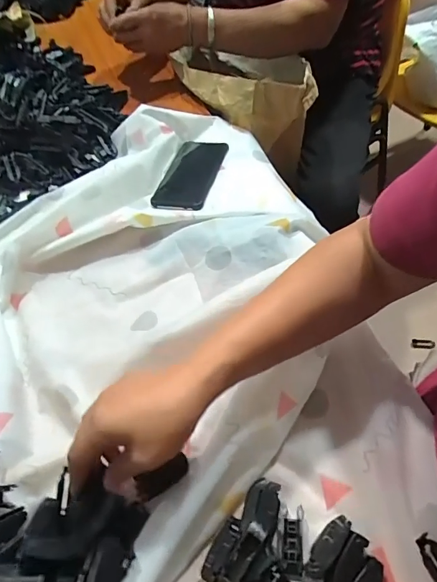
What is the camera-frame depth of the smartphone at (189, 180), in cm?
60.5
